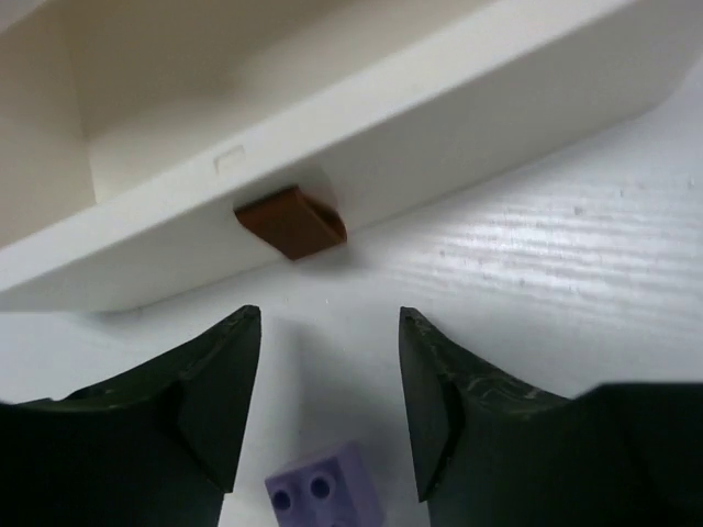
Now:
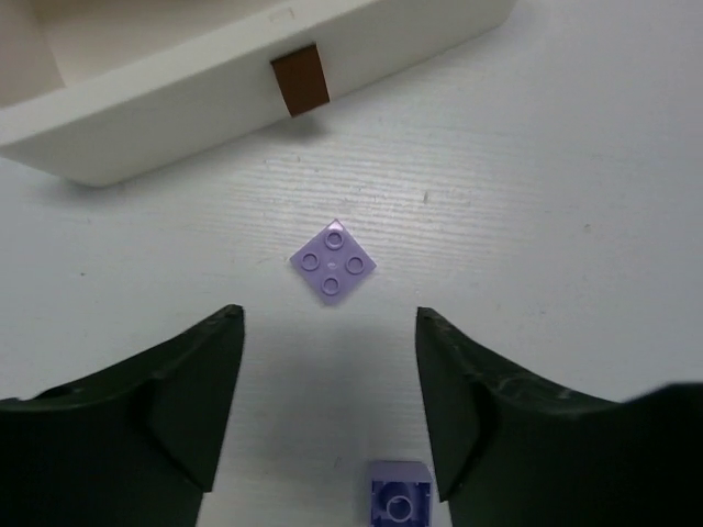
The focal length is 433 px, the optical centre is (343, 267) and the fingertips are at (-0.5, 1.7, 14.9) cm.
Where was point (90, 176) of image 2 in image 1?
[98, 304]
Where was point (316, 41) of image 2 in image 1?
[297, 182]
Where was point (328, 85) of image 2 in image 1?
[347, 219]
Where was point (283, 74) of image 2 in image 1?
[260, 222]
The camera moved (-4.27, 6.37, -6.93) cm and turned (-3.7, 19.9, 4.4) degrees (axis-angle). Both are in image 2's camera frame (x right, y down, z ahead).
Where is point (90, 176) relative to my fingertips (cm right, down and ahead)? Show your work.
Match in image 1: (98, 304)
Lens distortion: small
With the camera's turn undone = (98, 304) rotated by (3.7, -19.9, -4.4) degrees = (-155, 315)
Shift in x = -155 - 90 = -245 px
Pixels from centre = -155 - 343 = -498 px
Depth = (focal length * move right - pixels from centre * move ahead) / shift = (433 * (-4.27) - (-498) * (-6.93)) / (-245) = (-1848.91 - 3451.14) / (-245) = -5300.05 / (-245) = 21.6 cm
Right of the camera: about -12.8 cm
Down from the camera: about -4.6 cm
From the fingertips = (right, down, depth) - fingertips = (-12.8, -4.6, 21.6) - (-0.5, 1.7, 14.9) = (-12.3, -6.3, 6.7) cm
Would the fingertips close on that exact spot? no
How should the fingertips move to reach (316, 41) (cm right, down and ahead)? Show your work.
Match in image 1: (297, 182)
Lens distortion: small
With the camera's turn undone = (297, 182) rotated by (3.7, -19.9, -4.4) degrees = (121, 152)
Shift in x = 121 - 316 = -195 px
Pixels from centre = 121 - 343 = -222 px
Depth = (focal length * move right - pixels from centre * move ahead) / shift = (433 * (-4.27) - (-222) * (-6.93)) / (-195) = (-1848.91 - 1538.46) / (-195) = -3387.37 / (-195) = 17.4 cm
Right of the camera = (x - centre x) * depth / focal length = (316 - 343) * 17.4 / 433 = -1.1 cm
Down from the camera = (y - centre y) * depth / focal length = (41 - 267) * 17.4 / 433 = -9.1 cm
From the fingertips = (right, down, depth) - fingertips = (-1.1, -9.1, 17.4) - (-0.5, 1.7, 14.9) = (-0.6, -10.8, 2.5) cm
Would the fingertips close on that exact spot? no
